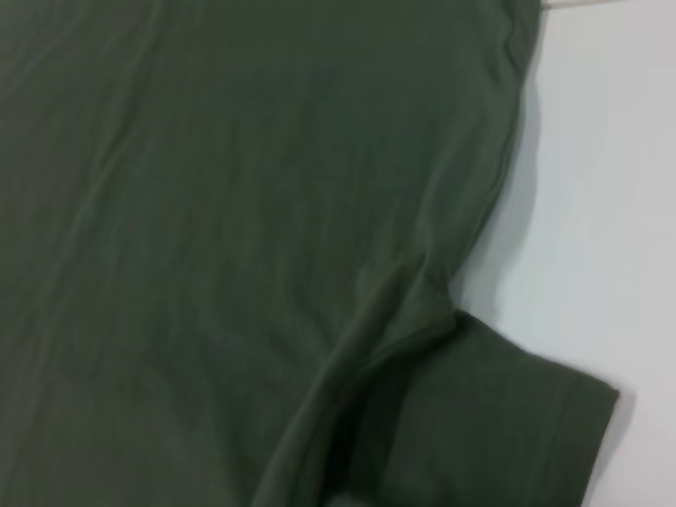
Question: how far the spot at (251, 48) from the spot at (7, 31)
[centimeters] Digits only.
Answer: 27.1

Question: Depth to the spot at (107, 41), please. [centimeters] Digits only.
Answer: 47.8

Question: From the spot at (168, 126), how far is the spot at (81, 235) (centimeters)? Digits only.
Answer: 8.5

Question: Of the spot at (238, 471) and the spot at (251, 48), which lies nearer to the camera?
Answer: spot at (238, 471)

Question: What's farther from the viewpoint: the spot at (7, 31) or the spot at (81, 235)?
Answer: spot at (7, 31)

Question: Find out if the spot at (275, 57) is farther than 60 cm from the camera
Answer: No.

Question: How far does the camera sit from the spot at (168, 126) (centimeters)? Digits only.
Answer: 40.4

